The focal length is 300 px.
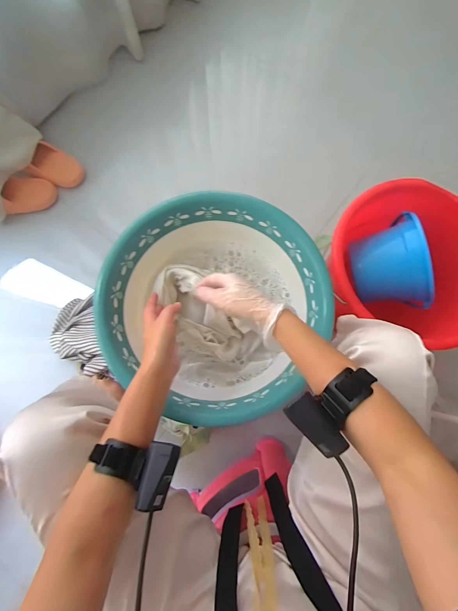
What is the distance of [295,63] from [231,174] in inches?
26.81

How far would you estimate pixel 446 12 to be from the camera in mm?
1310

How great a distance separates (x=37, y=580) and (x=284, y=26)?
2091 millimetres

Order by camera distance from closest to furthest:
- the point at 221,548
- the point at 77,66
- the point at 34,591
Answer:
the point at 34,591
the point at 221,548
the point at 77,66

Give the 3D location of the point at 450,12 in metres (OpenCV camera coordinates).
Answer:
(0.965, -1.274, 1.302)

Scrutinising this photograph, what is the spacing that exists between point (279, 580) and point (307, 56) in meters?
2.200

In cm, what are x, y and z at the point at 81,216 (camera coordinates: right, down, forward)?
(-60.3, -36.5, 122.6)

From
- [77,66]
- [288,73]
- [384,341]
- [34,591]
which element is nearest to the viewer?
[34,591]

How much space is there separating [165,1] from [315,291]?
118.3 cm

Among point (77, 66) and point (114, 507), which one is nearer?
point (114, 507)

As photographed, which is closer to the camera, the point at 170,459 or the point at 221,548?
the point at 170,459

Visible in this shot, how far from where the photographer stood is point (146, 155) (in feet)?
4.424

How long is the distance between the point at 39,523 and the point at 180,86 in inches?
59.80

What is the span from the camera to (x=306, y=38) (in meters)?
1.581

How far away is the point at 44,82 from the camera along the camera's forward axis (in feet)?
2.935

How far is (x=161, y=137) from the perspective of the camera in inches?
53.26

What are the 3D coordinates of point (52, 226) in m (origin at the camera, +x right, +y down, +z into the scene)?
(-0.659, -0.296, 1.114)

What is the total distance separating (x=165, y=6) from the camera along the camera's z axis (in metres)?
1.020

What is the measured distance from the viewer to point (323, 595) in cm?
35.6

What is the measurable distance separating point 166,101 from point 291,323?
1.324 meters

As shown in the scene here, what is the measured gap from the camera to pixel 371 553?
373 mm

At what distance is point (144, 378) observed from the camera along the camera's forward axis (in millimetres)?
383

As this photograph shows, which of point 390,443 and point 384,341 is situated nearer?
point 390,443
